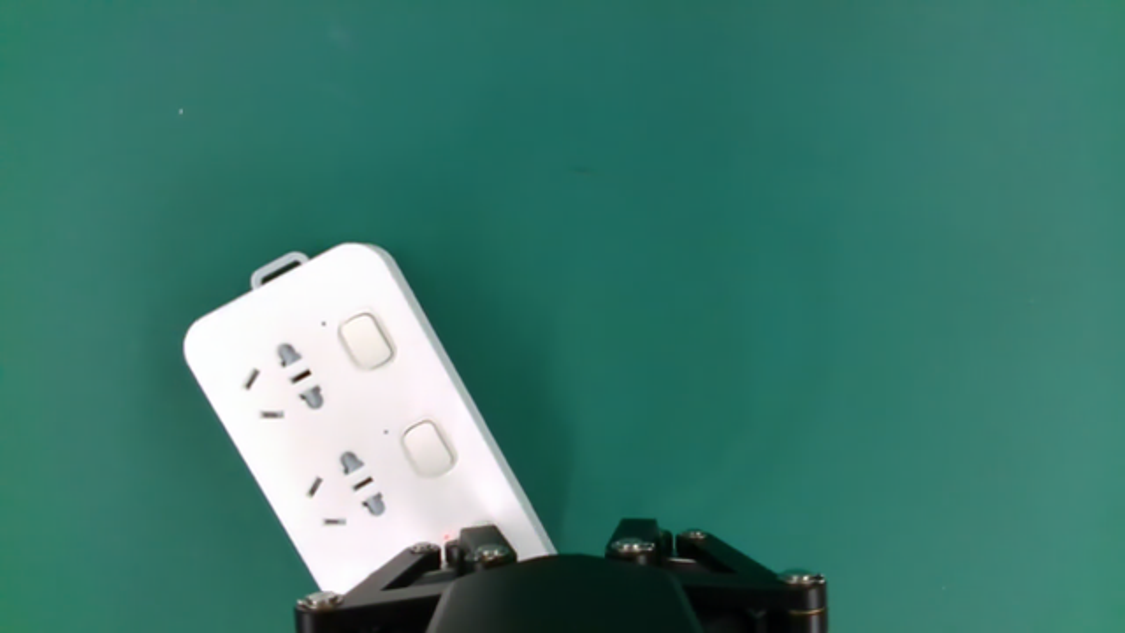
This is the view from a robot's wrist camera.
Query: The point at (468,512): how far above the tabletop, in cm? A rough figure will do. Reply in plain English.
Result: The point at (468,512) is 3cm above the tabletop.
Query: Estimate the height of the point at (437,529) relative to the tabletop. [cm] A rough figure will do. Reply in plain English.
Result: Relative to the tabletop, the height of the point at (437,529) is 3cm.
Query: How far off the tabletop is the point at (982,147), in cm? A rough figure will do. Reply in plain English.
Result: Relative to the tabletop, the height of the point at (982,147) is 0cm.
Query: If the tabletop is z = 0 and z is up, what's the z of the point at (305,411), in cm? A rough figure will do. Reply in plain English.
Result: Relative to the tabletop, the height of the point at (305,411) is 3cm.
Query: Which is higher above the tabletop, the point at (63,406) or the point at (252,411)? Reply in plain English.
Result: Of the point at (63,406) and the point at (252,411), the point at (252,411) is higher.
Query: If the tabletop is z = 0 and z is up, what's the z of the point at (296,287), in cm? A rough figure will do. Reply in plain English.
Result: Measured up from the tabletop, the point at (296,287) is at 3cm.
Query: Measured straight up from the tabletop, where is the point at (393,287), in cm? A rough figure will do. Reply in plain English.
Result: Relative to the tabletop, the height of the point at (393,287) is 3cm.
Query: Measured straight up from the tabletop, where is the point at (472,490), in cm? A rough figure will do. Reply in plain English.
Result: Relative to the tabletop, the height of the point at (472,490) is 3cm.
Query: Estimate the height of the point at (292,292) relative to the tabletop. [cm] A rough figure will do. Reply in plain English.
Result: The point at (292,292) is 3cm above the tabletop.
